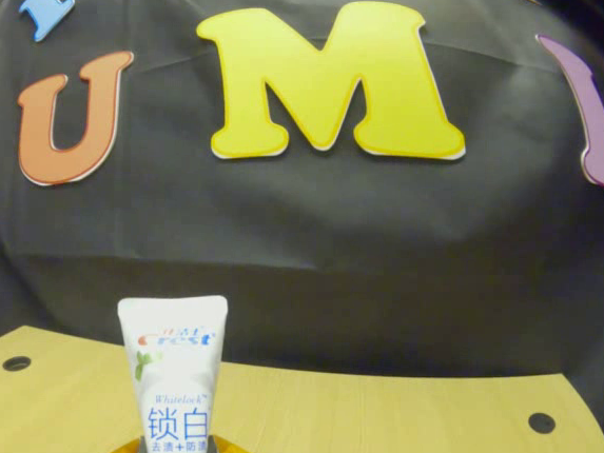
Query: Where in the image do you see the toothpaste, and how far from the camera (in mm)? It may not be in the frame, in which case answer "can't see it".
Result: (173, 399), 108 mm
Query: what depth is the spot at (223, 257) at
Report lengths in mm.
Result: ~592 mm.
